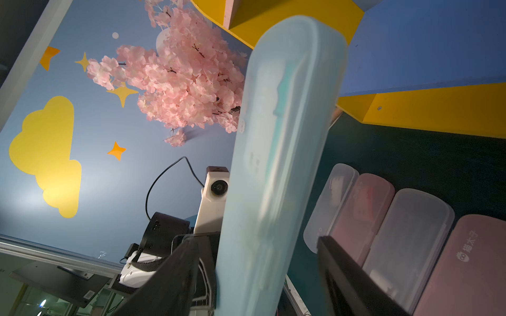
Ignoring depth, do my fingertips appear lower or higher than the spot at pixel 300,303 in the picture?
Higher.
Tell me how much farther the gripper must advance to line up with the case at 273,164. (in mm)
Roughly 10 mm.
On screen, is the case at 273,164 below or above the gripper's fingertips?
Above.
